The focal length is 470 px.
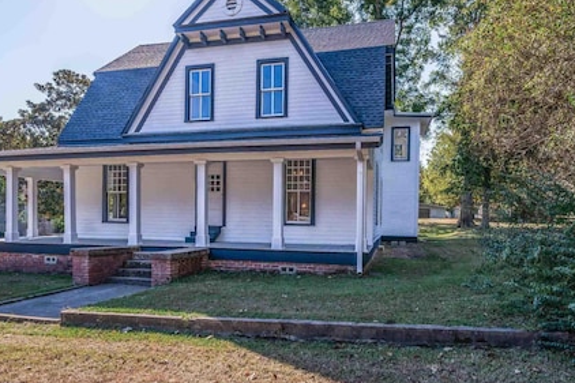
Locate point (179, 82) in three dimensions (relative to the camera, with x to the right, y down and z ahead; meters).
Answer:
(-3.38, -3.39, 14.26)

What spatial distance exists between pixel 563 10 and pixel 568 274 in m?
4.92

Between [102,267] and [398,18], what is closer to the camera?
[102,267]

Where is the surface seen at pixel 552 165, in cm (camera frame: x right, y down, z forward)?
(501, -52, 953)

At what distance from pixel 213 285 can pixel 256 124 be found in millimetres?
5526

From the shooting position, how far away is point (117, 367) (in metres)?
5.11

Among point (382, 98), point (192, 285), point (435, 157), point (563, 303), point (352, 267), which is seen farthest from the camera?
point (435, 157)

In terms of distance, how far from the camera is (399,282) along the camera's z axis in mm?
10079

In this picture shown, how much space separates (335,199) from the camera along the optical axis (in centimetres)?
1339

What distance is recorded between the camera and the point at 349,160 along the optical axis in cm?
1324

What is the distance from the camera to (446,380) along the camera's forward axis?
4.75m

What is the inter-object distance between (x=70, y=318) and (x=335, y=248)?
6900mm

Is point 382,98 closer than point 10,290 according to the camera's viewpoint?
No

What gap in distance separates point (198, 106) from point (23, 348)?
964 cm

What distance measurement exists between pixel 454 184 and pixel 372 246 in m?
17.8

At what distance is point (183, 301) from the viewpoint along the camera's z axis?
7.99 m

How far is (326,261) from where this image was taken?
1150 cm

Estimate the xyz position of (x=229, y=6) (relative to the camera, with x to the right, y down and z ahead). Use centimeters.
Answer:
(-172, -549, 1353)

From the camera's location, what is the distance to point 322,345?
590cm

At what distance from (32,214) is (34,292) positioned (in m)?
7.74

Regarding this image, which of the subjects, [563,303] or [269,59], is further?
[269,59]

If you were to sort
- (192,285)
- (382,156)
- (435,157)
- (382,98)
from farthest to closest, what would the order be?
1. (435,157)
2. (382,156)
3. (382,98)
4. (192,285)

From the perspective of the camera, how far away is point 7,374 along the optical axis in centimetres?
487
